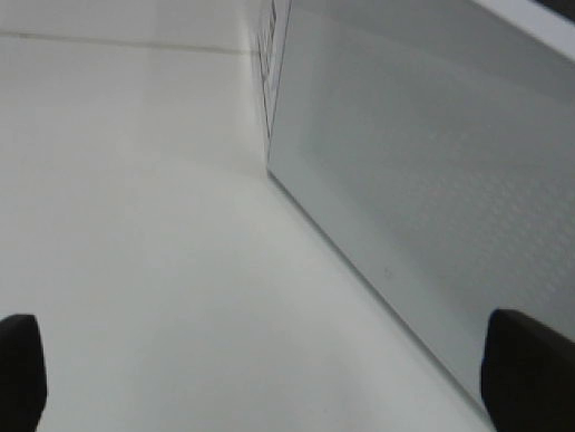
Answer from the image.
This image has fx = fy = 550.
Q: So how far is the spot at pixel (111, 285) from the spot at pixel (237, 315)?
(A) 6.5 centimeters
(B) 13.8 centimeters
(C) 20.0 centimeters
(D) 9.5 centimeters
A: (D) 9.5 centimeters
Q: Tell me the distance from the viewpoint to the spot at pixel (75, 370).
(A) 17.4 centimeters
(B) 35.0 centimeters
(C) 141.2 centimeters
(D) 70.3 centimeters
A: (B) 35.0 centimeters
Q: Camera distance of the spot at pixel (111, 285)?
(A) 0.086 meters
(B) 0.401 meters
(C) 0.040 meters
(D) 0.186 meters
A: (B) 0.401 meters
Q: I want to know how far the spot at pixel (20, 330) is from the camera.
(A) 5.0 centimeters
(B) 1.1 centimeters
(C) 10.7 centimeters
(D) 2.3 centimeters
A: (C) 10.7 centimeters
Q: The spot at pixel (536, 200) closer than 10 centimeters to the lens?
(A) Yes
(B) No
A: (B) No
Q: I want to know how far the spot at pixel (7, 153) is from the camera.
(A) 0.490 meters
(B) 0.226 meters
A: (A) 0.490 meters
